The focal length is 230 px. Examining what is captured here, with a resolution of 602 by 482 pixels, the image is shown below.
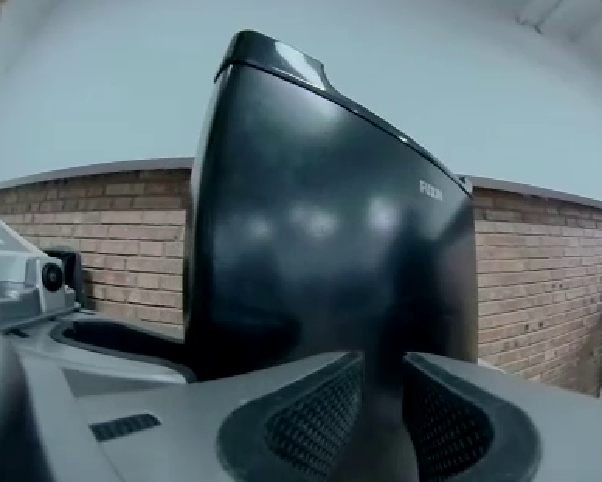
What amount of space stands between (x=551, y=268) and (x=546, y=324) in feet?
0.94

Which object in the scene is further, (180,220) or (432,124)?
(180,220)

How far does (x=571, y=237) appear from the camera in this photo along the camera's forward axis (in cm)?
71.3

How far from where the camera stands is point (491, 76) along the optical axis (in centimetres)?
73.8

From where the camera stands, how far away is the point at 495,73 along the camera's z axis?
0.74 metres

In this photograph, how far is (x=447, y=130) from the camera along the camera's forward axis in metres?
0.73

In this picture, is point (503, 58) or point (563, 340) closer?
point (563, 340)

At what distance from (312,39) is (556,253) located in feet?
5.08

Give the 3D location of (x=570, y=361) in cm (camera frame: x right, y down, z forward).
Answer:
(134.6, 69.0, 62.3)

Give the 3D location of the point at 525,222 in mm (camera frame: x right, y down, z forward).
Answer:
(1023, -88, 762)

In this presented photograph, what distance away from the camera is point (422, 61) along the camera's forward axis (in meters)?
0.77

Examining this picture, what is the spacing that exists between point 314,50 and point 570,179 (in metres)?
1.37

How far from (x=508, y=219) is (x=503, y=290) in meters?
0.33

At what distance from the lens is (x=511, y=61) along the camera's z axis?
0.74m

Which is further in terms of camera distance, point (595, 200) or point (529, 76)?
point (529, 76)

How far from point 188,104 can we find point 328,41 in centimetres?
60.4

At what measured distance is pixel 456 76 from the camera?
29.55 inches

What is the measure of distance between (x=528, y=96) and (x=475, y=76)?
13.98 inches

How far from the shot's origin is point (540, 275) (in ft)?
2.36

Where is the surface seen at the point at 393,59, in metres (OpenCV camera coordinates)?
(0.332, -0.767, 0.779)

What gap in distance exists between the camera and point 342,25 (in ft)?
2.69
